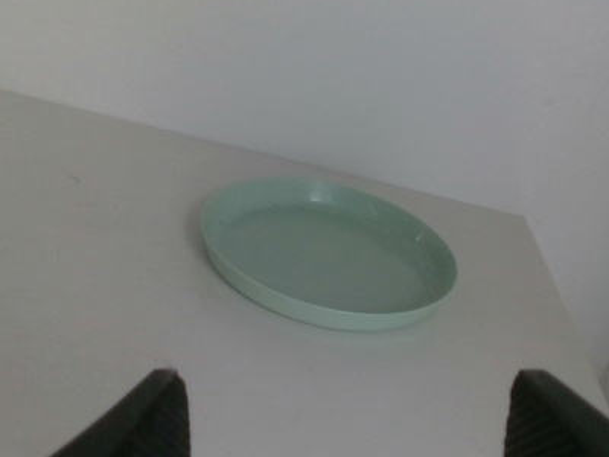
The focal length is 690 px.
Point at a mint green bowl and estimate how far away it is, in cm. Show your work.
Position in the image: (318, 249)
Opposite edges: (201, 223), (452, 286)
Span in pixels = sqrt((452 - 201)^2 + (286 - 223)^2) = 259 px
True span: about 18.1 cm
Distance from the camera = focal length * true span / span in pixels = 690 * 18.1 / 259 = 48.2 cm
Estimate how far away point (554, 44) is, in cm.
59.3
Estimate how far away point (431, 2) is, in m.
0.582
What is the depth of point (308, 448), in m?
0.333
